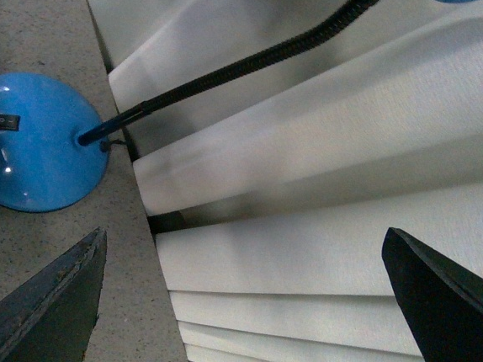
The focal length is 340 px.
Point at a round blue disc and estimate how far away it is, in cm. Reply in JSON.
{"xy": [18, 125], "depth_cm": 29.7}
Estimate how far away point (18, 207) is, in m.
0.304
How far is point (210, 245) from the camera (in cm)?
34.1
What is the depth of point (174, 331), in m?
0.397
